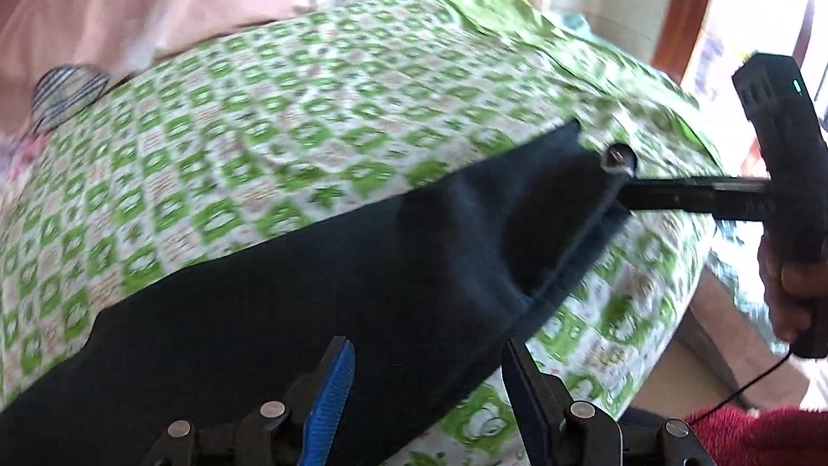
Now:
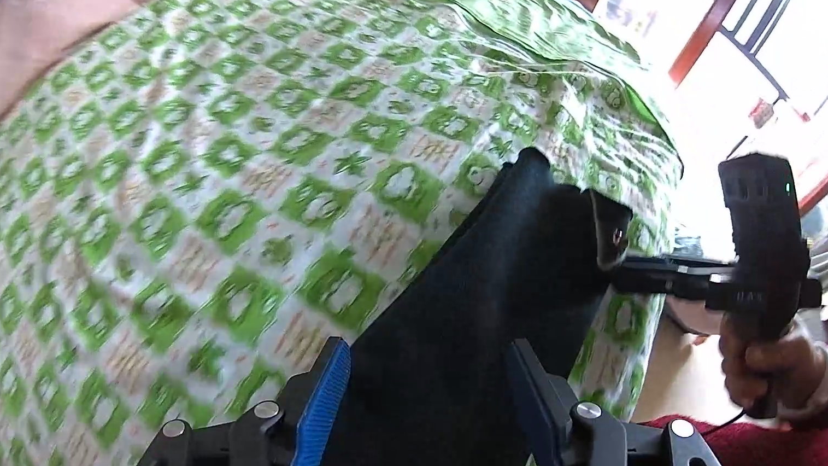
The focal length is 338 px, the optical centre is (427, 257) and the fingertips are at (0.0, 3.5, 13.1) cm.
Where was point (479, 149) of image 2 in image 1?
[544, 129]
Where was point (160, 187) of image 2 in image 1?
[315, 117]
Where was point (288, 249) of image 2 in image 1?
[404, 155]
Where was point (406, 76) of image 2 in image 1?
[499, 89]
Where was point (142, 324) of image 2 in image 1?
[282, 178]
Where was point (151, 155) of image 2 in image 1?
[308, 102]
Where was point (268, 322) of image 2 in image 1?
[379, 185]
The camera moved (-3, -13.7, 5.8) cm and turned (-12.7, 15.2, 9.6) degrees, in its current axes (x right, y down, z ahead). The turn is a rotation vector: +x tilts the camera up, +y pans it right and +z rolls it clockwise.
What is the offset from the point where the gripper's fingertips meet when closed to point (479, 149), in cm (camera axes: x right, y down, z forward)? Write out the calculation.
Same point in image 1: (544, 129)
Lens distortion: too large to triangulate
Depth by eye ≈ 25.3 cm
Right of the camera ≈ 4.1 cm
Down from the camera ≈ -8.4 cm
Offset = (right, down, depth) - fingertips = (4.1, -8.4, 25.3) - (0.0, 3.5, 13.1) = (4.1, -11.9, 12.2) cm
Is that point where the fingertips would close? no
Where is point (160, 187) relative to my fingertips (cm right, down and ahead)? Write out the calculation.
Same point in image 1: (315, 117)
Lens distortion: large, but it has little effect on this depth
With the camera's turn undone = (315, 117) rotated by (12.7, -15.2, -9.6) degrees = (140, 23)
Shift in y = 23 - 187 = -164 px
Pixels from centre = 23 - 257 = -234 px
Depth = (focal length × move down - pixels from centre × move ahead) / shift = (338 × (-13.7) - (-234) × 5.8) / (-164) = (-4630.6 - (-1357.2)) / (-164) = -3273.4 / (-164) = 20.0 cm
Right of the camera ≈ -21.0 cm
Down from the camera ≈ -5.4 cm
Offset = (right, down, depth) - fingertips = (-21.0, -5.4, 20.0) - (0.0, 3.5, 13.1) = (-21.0, -8.9, 6.9) cm
Is that point where the fingertips would close? no
